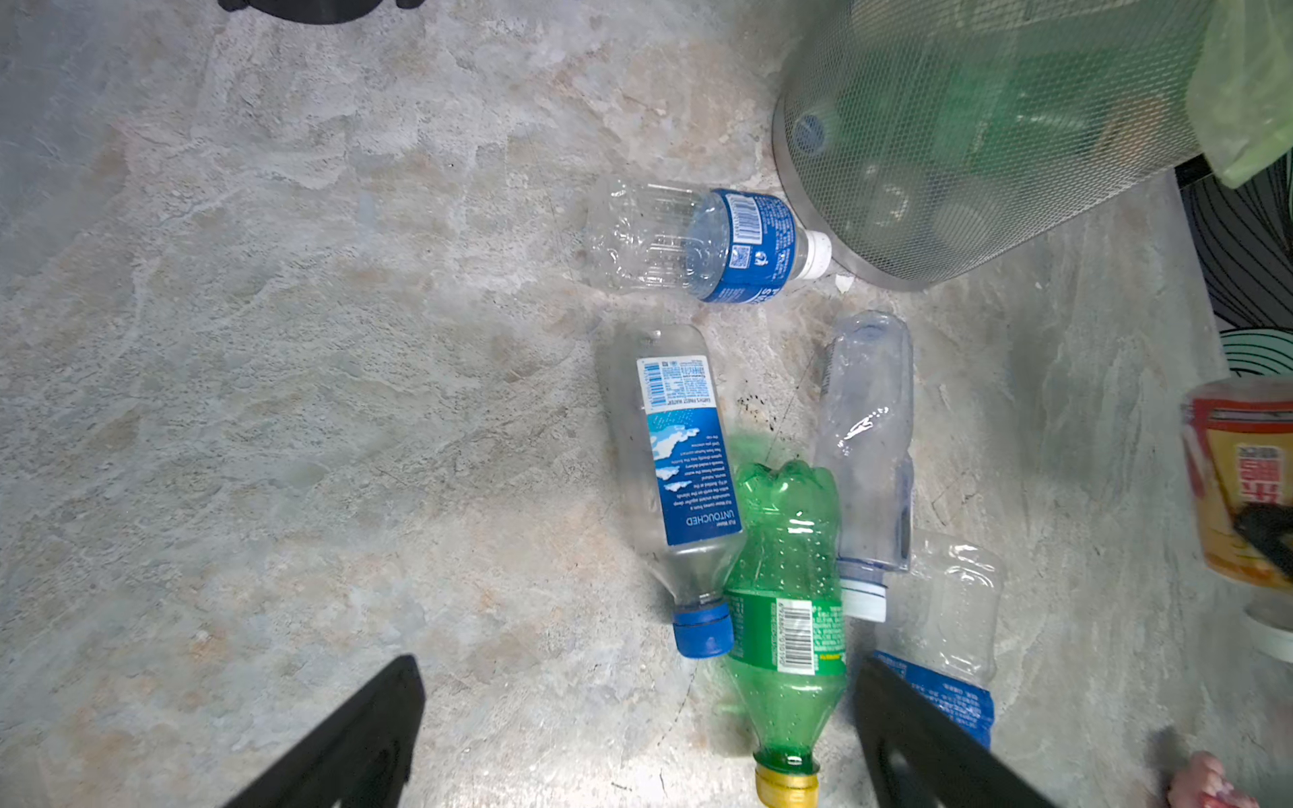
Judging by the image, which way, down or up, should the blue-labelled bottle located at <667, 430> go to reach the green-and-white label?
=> down
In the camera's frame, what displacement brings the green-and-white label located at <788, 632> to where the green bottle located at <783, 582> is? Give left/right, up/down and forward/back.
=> left by 0.000 m, up by 0.021 m, forward by 0.007 m
